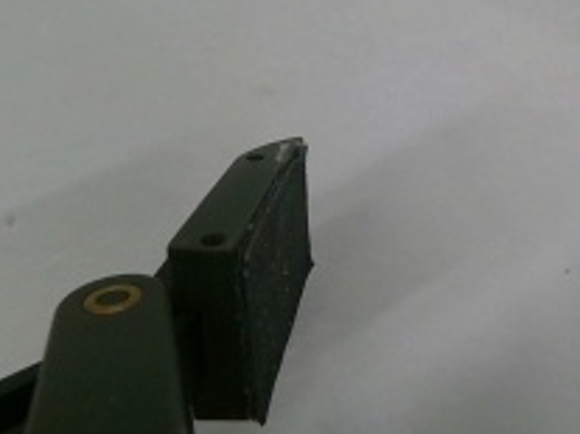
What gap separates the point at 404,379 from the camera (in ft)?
0.415

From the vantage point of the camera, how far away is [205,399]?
0.266ft

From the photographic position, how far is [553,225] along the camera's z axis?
0.138 metres

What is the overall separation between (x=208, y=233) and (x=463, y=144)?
8.5 cm

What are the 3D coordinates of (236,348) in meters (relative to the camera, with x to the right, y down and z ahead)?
(-0.006, 0.016, 0.078)

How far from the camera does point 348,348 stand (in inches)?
5.05

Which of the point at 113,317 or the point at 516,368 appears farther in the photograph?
the point at 516,368

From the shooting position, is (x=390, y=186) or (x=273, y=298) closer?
(x=273, y=298)

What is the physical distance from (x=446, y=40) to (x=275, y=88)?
0.152 ft

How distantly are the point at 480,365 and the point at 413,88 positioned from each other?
0.068 m

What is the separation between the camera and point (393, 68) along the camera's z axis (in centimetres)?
14.8

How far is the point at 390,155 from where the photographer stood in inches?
5.57

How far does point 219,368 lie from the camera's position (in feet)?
0.260

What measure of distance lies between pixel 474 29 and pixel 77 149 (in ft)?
0.328

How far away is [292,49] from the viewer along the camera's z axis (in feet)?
0.487

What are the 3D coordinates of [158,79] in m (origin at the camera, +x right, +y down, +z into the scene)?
(-0.029, -0.031, 0.144)

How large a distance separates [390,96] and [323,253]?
1.68 inches

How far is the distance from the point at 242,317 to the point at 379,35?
3.87 inches

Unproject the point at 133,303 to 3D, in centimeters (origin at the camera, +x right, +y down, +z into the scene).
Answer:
(-1.7, 1.0, 7.5)

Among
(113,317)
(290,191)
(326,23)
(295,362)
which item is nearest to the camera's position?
(113,317)

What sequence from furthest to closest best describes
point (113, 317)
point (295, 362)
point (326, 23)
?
1. point (326, 23)
2. point (295, 362)
3. point (113, 317)

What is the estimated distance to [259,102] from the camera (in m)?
0.144

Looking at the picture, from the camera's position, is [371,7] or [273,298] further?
[371,7]
